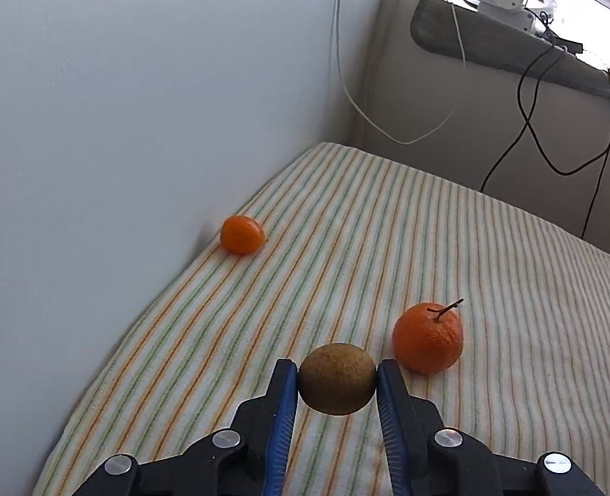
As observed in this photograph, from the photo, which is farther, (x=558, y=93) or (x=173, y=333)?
(x=558, y=93)

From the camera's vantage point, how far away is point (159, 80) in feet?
0.460

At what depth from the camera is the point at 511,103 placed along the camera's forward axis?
0.429 meters

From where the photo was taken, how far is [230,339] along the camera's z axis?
7.05 inches

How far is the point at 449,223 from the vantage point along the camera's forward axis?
0.291 m

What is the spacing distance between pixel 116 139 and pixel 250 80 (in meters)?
0.113

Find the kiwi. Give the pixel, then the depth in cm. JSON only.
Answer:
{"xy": [336, 377], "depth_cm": 10.1}

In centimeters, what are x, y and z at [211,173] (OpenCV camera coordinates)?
(-5.8, -4.6, 21.5)

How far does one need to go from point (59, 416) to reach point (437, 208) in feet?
1.035

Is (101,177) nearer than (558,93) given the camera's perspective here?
Yes

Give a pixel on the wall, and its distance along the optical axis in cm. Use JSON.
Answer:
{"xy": [78, 120], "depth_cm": 10.7}

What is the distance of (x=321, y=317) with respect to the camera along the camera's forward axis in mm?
197

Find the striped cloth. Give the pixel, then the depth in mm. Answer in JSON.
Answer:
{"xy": [522, 262], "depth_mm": 266}

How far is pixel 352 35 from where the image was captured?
37.0cm

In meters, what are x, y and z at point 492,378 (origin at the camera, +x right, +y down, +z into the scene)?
(0.106, 0.073, 0.177)

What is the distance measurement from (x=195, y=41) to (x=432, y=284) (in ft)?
0.668

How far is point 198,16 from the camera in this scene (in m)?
0.142

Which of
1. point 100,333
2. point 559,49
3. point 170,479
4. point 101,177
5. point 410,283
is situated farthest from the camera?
point 559,49

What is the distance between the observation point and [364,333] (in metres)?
0.193

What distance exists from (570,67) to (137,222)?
55.1cm
